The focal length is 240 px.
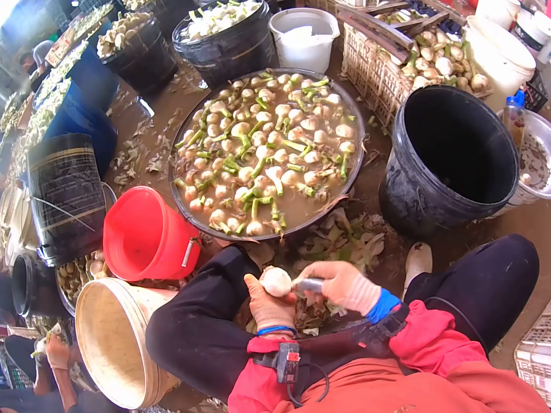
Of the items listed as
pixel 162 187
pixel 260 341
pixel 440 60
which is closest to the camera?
pixel 260 341

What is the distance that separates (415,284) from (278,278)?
38.9cm

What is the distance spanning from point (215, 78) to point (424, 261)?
37.73 inches

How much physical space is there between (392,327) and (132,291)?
514 mm

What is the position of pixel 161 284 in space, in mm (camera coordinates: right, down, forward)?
(-420, 282, 783)

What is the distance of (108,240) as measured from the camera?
625mm

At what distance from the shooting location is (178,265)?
600mm

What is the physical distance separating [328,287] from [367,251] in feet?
1.095

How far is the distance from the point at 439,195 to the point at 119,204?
33.05 inches

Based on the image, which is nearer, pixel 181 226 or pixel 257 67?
pixel 181 226

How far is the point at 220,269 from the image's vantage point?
0.505m

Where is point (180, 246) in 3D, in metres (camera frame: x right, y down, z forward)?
(-0.266, 0.112, 0.636)

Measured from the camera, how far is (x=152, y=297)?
0.500 meters

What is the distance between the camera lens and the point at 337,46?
99.6cm

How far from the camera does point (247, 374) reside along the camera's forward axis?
13.19 inches

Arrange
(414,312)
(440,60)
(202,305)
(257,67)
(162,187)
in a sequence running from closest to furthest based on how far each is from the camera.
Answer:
(414,312) < (202,305) < (440,60) < (257,67) < (162,187)

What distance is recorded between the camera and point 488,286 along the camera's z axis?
24.1 centimetres

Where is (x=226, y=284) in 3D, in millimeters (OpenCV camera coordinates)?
(-107, 167, 494)

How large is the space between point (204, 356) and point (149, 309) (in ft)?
0.570

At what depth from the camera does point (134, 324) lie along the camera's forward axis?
0.368m

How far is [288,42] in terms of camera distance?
2.479ft

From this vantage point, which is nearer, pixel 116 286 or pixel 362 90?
pixel 116 286

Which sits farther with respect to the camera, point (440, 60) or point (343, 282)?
point (440, 60)
